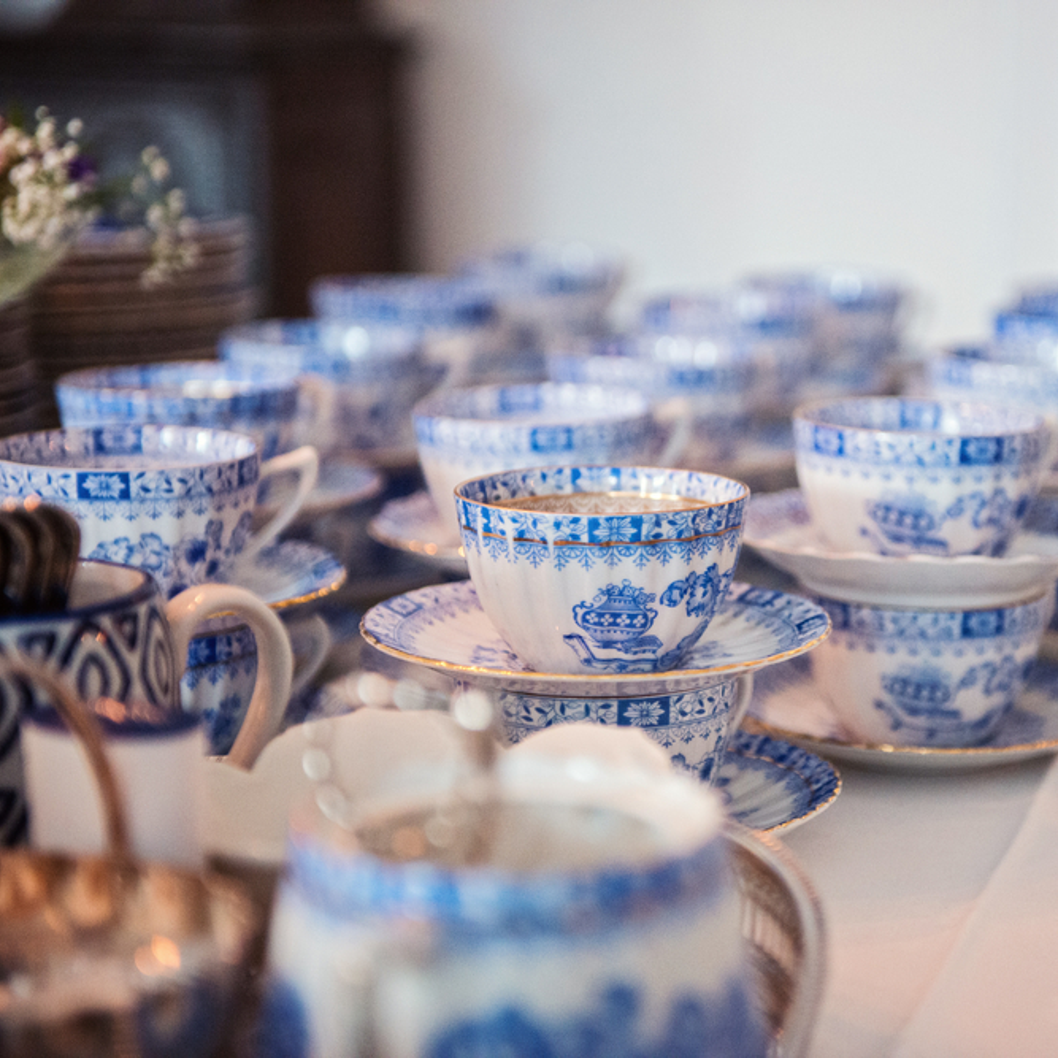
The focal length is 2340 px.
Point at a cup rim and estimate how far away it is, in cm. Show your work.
Position in the image: (594, 467)
Edges: (454, 489), (749, 489)
Size in the image = 749 - 454 = 295 px
True size ~ 9.4 cm
Distance from the camera = focal length * true size / size in the image = 2340 * 9.4 / 295 = 74.6 cm
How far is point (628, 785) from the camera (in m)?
0.55
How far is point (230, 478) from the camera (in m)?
0.76
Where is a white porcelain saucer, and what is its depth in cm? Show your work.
Position in the image: (497, 667)
Edges: (367, 641), (820, 641)
Size in the image = 820 - 367 = 453 px
True size ~ 14.4 cm
Distance from the camera = focal length * true size / size in the image = 2340 * 14.4 / 453 = 74.4 cm
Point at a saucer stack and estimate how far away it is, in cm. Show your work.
Position in the image: (930, 586)
Edges: (898, 398), (958, 766)
Size in the image = sqrt((958 - 898)**2 + (766 - 398)**2) = 373 px
True size ~ 13.2 cm
Distance from the camera = focal length * true size / size in the image = 2340 * 13.2 / 373 = 82.8 cm
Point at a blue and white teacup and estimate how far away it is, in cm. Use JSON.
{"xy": [154, 492], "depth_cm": 73.6}
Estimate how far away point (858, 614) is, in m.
0.82
